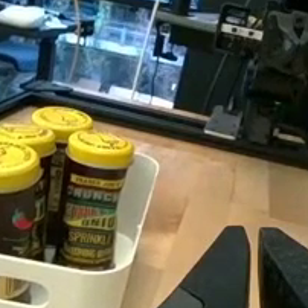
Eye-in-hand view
Relative to the spot at x=11, y=151, the spot at x=125, y=212 is further back by 0.139 m.
The image puts the yellow-lidded jars near x=96, y=197 at a depth of 0.363 m.
The range from the camera to the spot at x=171, y=207 is 0.539 m.
The spot at x=281, y=140 lies at roughly 0.779 m from the camera.
The spot at x=46, y=157 has a depth from the camera of 0.366 m.
